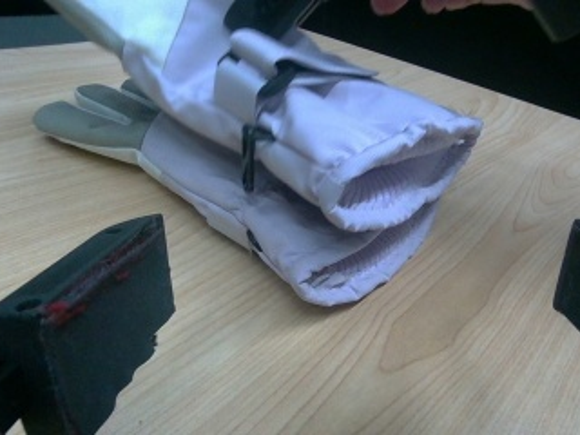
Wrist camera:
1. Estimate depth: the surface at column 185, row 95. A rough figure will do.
185 mm.
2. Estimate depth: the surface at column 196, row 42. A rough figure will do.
184 mm.
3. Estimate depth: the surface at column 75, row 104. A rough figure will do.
319 mm.
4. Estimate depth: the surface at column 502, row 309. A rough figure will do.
168 mm.
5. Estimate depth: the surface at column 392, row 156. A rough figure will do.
146 mm.
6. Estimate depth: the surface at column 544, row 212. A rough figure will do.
231 mm.
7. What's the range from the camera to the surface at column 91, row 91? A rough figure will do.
276 mm.
